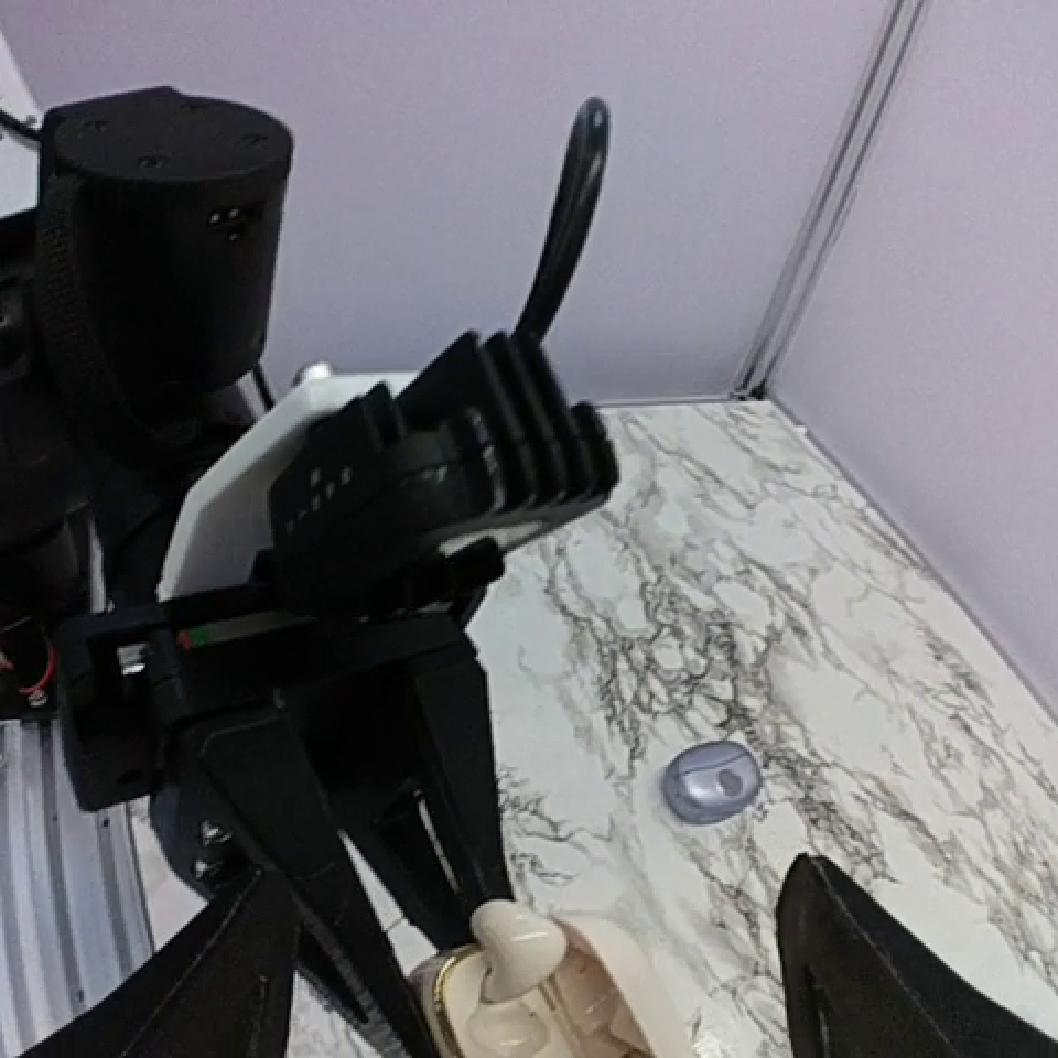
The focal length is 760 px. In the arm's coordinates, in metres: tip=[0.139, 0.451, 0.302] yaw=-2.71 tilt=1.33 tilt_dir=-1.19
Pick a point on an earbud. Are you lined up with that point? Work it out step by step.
Earbud: pixel (523, 946)
Where the gripper would land, going straight down: (487, 987)
Gap right in the picture ≈ 0.005 m
Gap up in the picture ≈ 0.006 m
Picture right, in the arm's axes = (cos(yaw), sin(yaw)) = (cos(-2.71), sin(-2.71)) = (-0.908, -0.418)
Picture up, in the arm's axes = (-sin(yaw), cos(yaw)) = (0.418, -0.908)
Move = gap right · picture right + gap up · picture up = 0.005 · (-0.908, -0.418) + 0.006 · (0.418, -0.908) = (-0.002, -0.008) m
Goal = tip + move = (0.139, 0.451) + (-0.002, -0.008) = (0.137, 0.443) m
Length of the move = √((-0.002)² + (-0.008)²) = 0.008 m
Lined up (within 0.02 m)? 0.008 < 0.02, so yes
